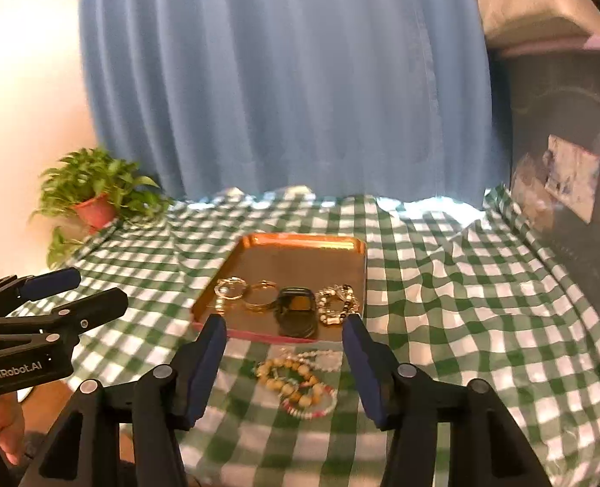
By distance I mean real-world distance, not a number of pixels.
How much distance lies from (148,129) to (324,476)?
2.936 ft

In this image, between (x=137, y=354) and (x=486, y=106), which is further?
(x=486, y=106)

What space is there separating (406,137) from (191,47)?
62.7 centimetres

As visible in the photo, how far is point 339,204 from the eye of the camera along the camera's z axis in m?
0.66

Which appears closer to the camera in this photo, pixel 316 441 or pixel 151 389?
pixel 151 389

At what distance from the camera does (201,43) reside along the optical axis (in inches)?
21.80

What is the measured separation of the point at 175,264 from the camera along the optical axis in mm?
512

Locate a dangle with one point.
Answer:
(230, 289)

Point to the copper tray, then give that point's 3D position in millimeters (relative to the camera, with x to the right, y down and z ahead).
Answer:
(354,243), at (104, 1, 499)

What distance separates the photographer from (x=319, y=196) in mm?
699

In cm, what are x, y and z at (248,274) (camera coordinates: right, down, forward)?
(-9.2, 5.6, 46.4)

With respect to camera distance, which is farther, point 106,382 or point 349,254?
point 349,254

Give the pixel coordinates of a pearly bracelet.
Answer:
[337, 303]

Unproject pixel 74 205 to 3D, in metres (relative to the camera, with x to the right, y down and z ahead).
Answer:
(-0.695, -0.125, 0.592)

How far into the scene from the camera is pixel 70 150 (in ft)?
2.10

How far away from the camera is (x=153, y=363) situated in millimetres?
297

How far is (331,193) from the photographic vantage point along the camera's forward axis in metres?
0.66

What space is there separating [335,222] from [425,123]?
31.3 centimetres

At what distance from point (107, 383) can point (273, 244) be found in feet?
1.34

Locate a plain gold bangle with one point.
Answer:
(262, 297)

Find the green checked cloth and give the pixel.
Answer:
(478, 303)

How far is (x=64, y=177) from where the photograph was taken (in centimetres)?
52.0
